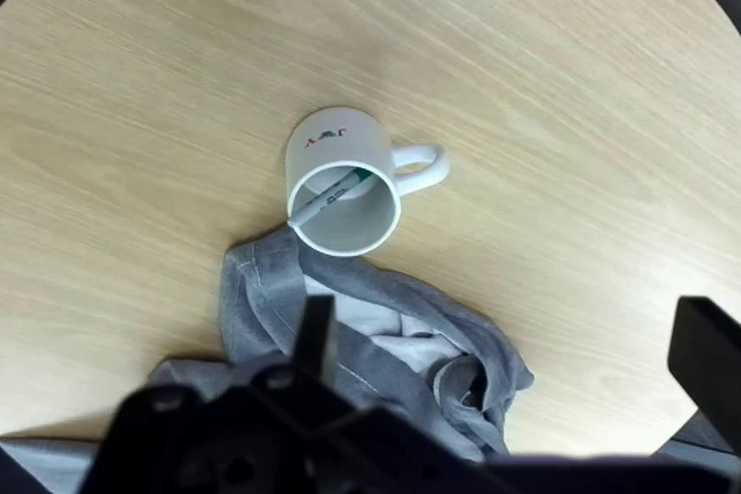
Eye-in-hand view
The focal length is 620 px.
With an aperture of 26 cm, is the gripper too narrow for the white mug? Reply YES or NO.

NO.

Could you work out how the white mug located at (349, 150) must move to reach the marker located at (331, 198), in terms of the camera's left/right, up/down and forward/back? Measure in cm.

left by 1.7 / down by 3.5 / forward by 2.5

